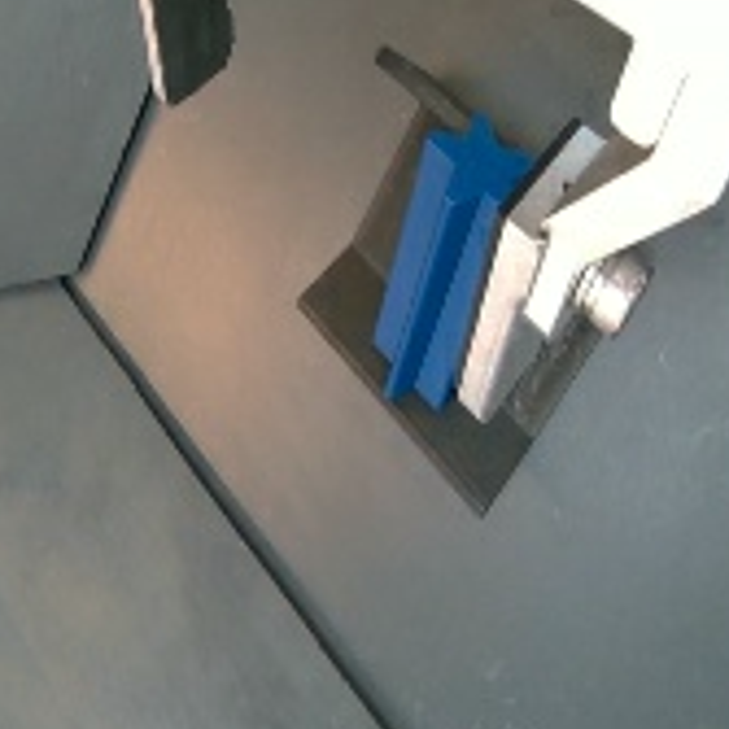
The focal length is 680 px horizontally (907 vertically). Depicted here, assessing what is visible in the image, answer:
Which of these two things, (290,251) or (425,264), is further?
(290,251)

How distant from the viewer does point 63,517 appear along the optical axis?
39.9 cm

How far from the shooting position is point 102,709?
36.6 cm

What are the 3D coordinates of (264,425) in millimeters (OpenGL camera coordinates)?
(-61, -27, -406)

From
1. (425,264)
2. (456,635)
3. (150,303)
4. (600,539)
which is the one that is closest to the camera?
(425,264)

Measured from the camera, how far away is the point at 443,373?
12.39 inches

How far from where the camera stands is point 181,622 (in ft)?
1.270

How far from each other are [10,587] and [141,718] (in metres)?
0.098

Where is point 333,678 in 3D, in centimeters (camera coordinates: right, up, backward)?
(-1.8, -13.2, -38.6)

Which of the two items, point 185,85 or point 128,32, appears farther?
point 128,32

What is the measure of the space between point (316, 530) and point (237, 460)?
0.196 feet

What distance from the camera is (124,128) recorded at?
0.415 m

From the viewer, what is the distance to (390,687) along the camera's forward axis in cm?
38.9

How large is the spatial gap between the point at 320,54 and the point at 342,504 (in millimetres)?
189

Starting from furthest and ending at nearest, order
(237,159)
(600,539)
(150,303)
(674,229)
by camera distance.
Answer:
(150,303) → (237,159) → (600,539) → (674,229)

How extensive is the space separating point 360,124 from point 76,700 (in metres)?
0.284

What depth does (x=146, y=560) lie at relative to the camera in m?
0.396

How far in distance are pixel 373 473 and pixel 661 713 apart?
0.524ft

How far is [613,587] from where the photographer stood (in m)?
0.337

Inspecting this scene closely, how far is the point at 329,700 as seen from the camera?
15.05 inches

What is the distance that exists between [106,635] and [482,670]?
208 millimetres

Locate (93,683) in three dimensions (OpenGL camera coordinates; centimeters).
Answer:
(-15.1, -13.4, -37.0)

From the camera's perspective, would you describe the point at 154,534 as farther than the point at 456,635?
Yes
